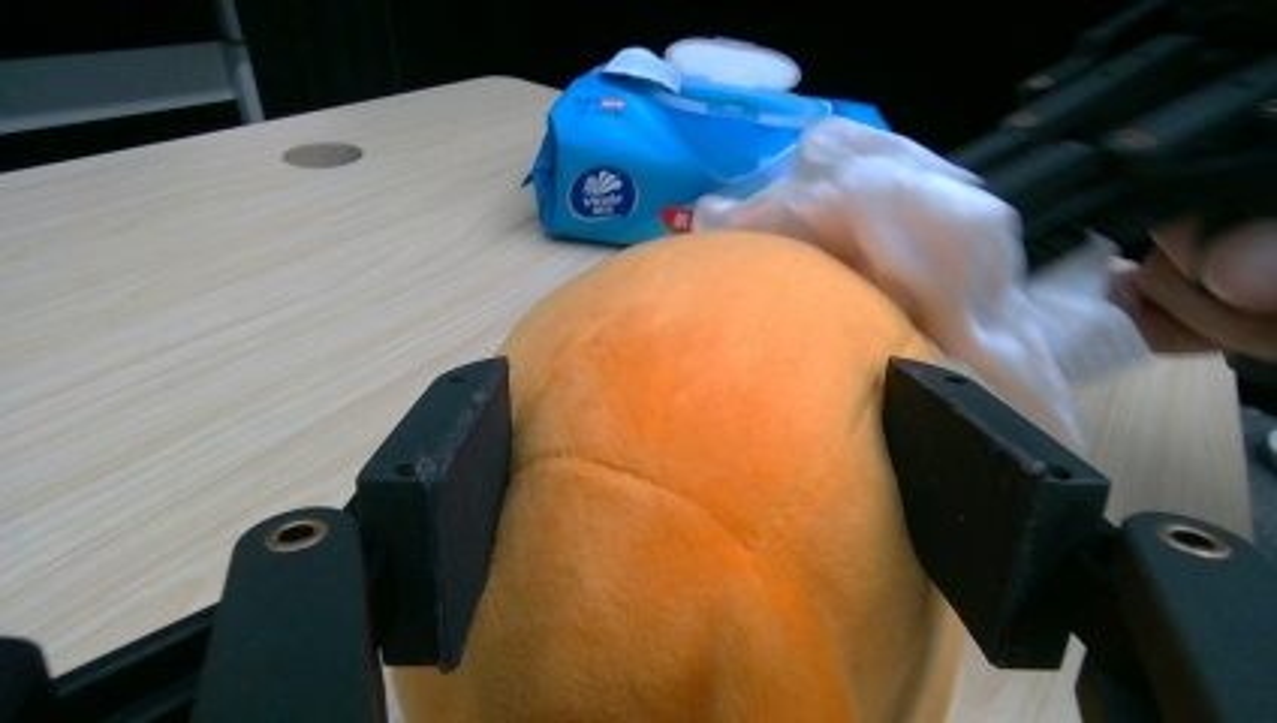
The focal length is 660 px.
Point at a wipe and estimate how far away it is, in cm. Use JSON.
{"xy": [871, 197], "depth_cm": 12.6}
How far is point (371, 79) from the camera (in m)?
1.518
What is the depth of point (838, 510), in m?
0.085
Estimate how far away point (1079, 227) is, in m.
0.135
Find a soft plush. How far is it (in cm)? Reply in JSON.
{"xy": [712, 594], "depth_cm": 8.0}
